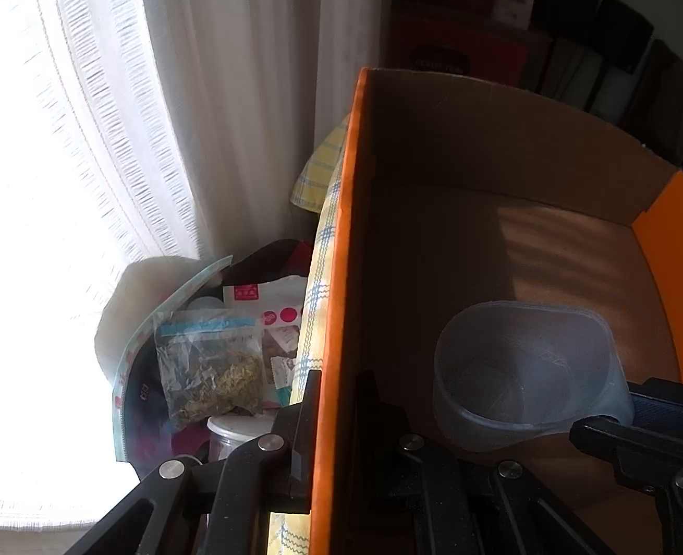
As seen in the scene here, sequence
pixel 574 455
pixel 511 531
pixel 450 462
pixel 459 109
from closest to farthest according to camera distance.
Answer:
pixel 511 531 < pixel 450 462 < pixel 574 455 < pixel 459 109

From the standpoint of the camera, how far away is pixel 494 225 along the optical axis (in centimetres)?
20.4

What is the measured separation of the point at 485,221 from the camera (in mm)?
206

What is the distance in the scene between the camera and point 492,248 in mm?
192

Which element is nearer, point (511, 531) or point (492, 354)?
point (511, 531)

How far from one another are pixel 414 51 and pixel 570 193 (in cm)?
43.4

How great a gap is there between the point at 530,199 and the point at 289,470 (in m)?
0.253

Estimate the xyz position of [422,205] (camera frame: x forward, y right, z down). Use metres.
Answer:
(0.214, 0.056, -0.050)

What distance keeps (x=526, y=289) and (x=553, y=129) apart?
0.111m

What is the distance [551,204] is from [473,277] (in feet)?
0.389

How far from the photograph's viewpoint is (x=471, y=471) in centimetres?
6.4

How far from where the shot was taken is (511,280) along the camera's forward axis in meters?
0.180

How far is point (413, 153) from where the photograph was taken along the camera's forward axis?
213 millimetres

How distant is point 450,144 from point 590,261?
0.138m

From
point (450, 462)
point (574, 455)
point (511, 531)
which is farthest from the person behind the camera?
point (574, 455)

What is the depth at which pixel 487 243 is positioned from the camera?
7.64 inches

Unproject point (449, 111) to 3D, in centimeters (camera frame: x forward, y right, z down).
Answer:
(17.9, 6.8, -10.8)

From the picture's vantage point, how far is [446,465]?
0.202 ft

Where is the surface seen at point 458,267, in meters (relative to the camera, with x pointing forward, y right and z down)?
(0.185, 0.070, -0.007)

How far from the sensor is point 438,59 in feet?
1.557

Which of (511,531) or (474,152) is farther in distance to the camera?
(474,152)

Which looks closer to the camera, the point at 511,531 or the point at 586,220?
the point at 511,531

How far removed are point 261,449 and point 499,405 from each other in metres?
0.127
